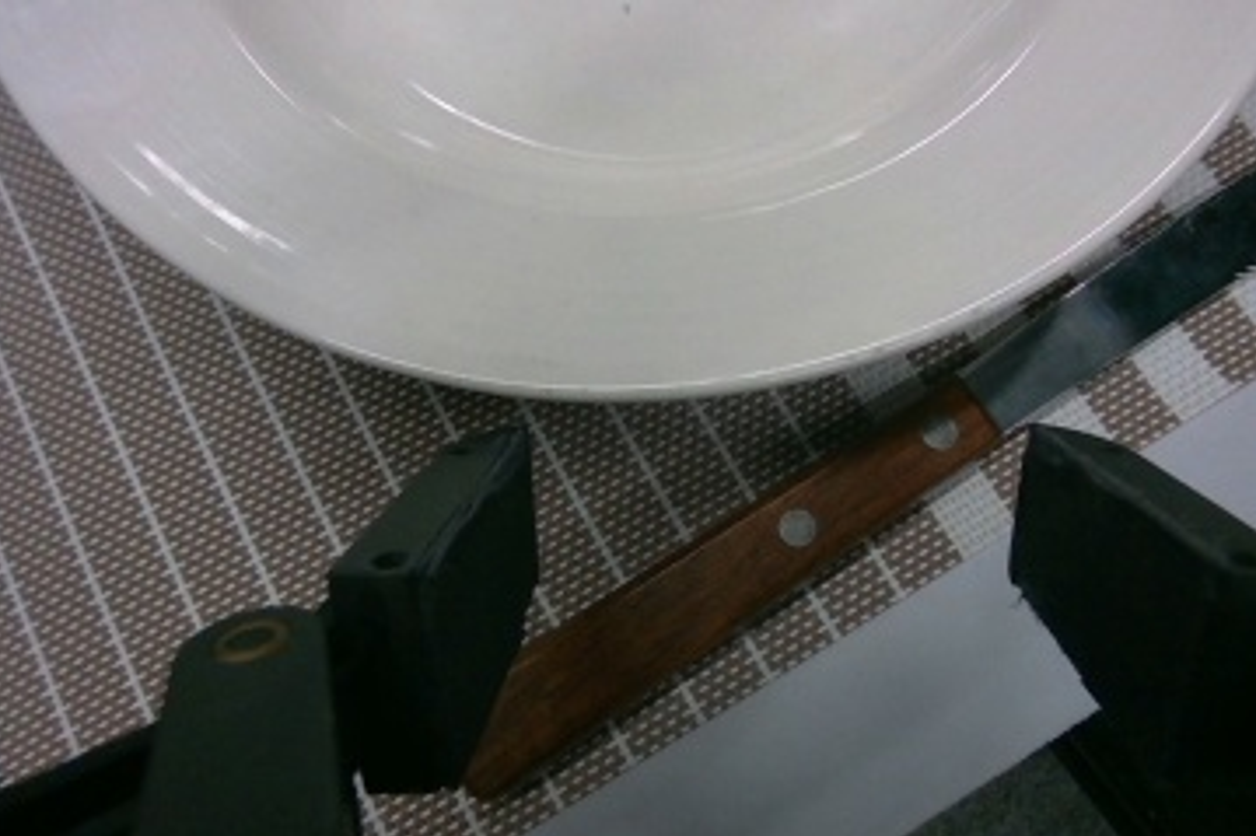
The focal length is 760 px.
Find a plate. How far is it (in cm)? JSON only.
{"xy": [586, 201], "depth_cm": 11.2}
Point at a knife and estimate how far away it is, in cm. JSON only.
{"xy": [596, 662], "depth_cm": 11.5}
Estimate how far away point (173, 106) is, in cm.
10.3
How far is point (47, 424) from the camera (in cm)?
12.8
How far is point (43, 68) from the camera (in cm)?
10.2
